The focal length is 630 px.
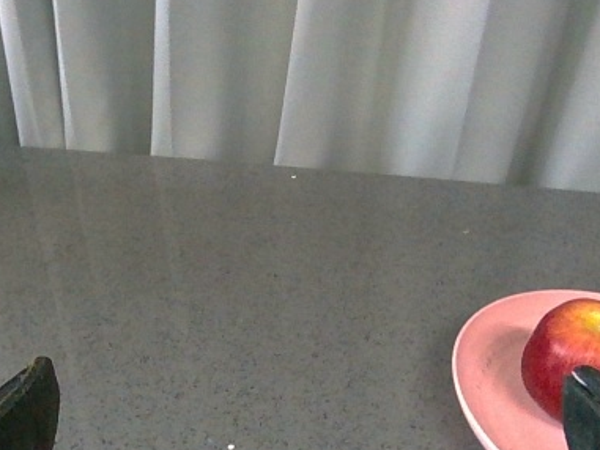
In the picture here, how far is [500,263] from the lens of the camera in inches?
22.93

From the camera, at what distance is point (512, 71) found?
2.185 feet

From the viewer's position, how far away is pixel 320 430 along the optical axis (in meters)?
0.397

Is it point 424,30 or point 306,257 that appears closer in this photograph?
point 306,257

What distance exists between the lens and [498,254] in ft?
1.956

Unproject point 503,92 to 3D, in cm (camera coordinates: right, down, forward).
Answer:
(20.9, -13.7, 67.7)

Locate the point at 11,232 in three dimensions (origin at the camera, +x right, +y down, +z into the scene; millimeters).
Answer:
(-282, 7, 593)

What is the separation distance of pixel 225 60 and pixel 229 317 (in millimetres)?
320

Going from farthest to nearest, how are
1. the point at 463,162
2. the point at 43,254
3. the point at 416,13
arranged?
1. the point at 463,162
2. the point at 416,13
3. the point at 43,254

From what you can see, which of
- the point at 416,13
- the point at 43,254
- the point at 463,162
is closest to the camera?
the point at 43,254

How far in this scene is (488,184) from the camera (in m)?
0.735

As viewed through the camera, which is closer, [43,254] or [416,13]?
[43,254]

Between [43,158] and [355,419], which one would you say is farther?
[43,158]

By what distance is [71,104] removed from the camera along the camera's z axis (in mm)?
718

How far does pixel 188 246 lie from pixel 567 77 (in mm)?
430

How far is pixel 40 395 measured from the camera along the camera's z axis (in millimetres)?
89

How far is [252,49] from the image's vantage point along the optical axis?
697 mm

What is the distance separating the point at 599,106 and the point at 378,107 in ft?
0.730

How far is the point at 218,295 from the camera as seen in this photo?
0.520 metres

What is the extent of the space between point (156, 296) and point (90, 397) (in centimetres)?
12.1

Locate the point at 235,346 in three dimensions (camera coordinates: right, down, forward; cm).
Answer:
(-4.8, 9.1, 46.2)

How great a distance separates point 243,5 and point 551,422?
0.492m

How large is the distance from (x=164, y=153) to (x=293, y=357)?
0.383 meters
